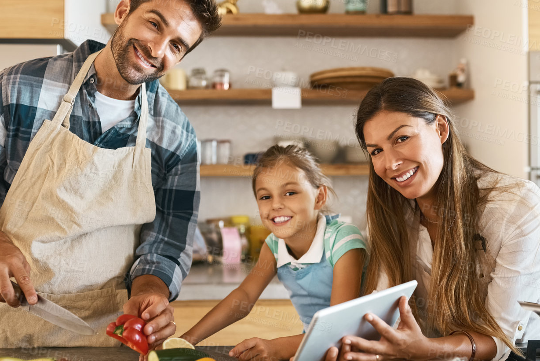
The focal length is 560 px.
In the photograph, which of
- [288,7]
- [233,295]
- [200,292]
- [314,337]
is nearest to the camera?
[314,337]

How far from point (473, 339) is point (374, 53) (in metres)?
2.51

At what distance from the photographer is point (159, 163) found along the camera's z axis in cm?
178

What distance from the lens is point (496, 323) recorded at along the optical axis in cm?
132

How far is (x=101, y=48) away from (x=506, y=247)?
1.33m

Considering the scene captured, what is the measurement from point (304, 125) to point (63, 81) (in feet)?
6.58

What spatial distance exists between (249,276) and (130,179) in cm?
48

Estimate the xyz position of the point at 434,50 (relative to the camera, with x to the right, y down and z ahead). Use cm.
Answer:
(104, -82, 351)

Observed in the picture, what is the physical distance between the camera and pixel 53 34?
263cm

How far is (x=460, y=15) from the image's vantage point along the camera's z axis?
329 cm

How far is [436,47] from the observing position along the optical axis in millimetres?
3514

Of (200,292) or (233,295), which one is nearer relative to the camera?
(233,295)

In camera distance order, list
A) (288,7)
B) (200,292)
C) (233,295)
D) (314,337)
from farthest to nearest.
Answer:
(288,7) → (200,292) → (233,295) → (314,337)

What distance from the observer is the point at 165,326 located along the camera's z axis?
1.38m

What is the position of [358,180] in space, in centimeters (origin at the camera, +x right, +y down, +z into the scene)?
(56, 0, 350)

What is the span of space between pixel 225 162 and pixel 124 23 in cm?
168

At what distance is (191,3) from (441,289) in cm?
106

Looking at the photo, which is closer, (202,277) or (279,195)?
(279,195)

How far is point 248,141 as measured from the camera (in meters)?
3.46

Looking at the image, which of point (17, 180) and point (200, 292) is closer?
point (17, 180)

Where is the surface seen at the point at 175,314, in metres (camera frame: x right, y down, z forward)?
(-0.45, 0.64, 2.67)

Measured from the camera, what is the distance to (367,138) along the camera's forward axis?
59.4 inches

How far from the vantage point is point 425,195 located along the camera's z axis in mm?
1579
